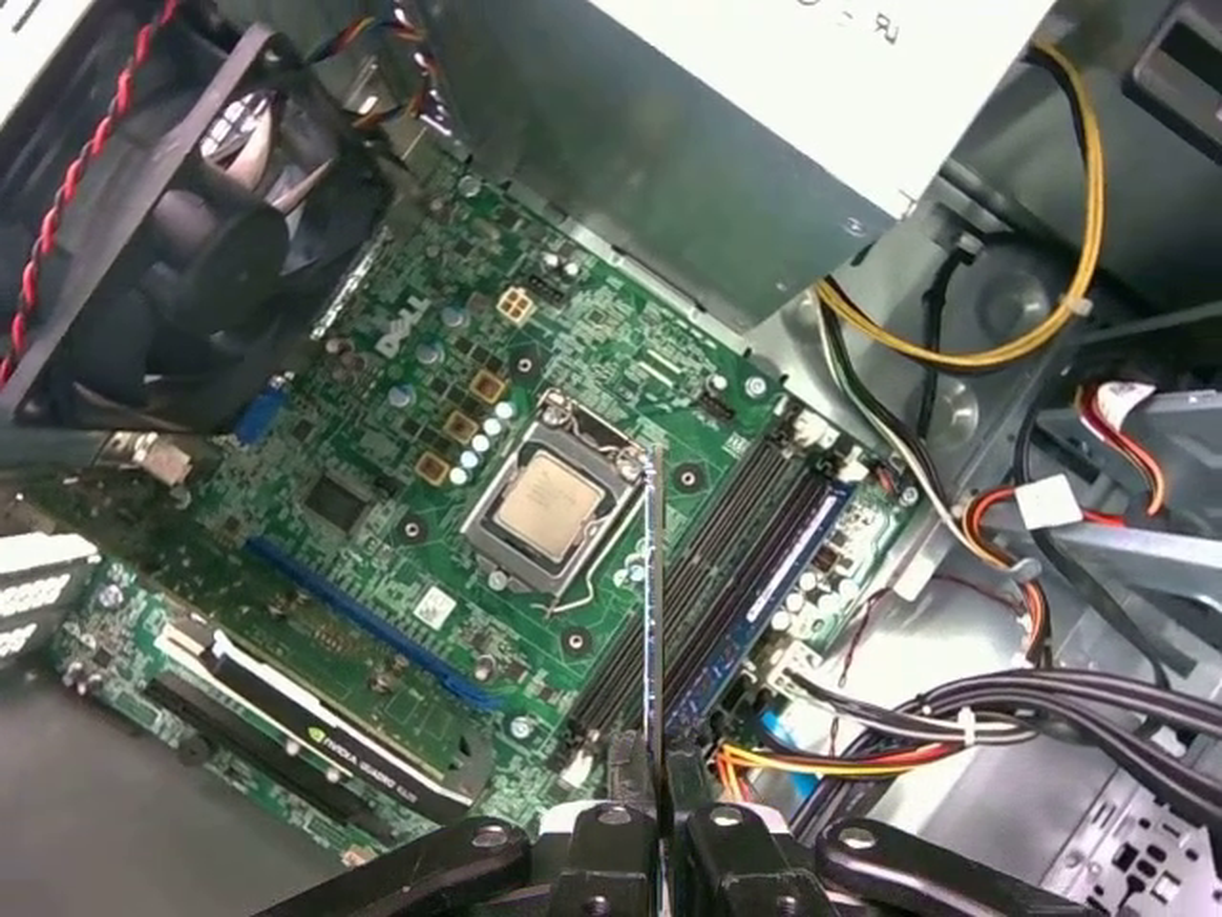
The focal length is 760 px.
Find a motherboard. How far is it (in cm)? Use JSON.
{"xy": [375, 612], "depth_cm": 28.7}
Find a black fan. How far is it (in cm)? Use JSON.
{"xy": [231, 199], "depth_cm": 17.5}
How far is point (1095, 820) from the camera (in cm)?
31.5
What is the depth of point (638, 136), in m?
0.189
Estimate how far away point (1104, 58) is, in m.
0.204
